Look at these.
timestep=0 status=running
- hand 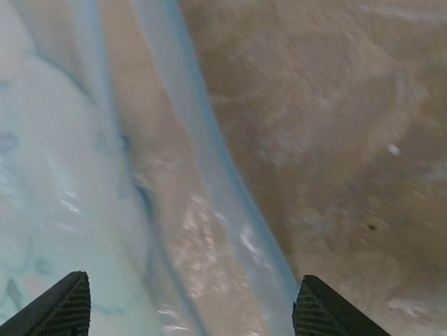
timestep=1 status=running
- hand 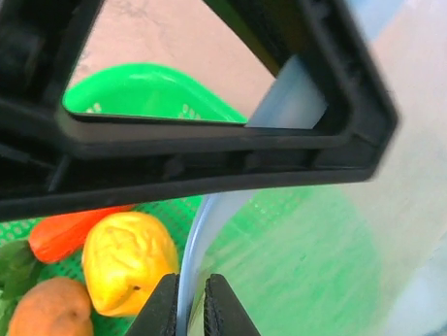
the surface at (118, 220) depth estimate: 28 cm
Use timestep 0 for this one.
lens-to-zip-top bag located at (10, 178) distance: 16 cm
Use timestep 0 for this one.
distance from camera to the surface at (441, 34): 9 cm
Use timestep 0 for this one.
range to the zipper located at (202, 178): 12 cm
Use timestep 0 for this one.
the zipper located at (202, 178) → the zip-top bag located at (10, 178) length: 10 cm
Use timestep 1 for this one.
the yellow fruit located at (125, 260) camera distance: 26 cm
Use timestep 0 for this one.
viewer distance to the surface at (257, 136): 11 cm
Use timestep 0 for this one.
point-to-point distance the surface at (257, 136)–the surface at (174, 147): 3 cm
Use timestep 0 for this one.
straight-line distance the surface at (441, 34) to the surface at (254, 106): 5 cm
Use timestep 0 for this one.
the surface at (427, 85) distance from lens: 9 cm
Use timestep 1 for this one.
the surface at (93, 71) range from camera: 44 cm
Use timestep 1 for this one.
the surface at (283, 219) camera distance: 33 cm
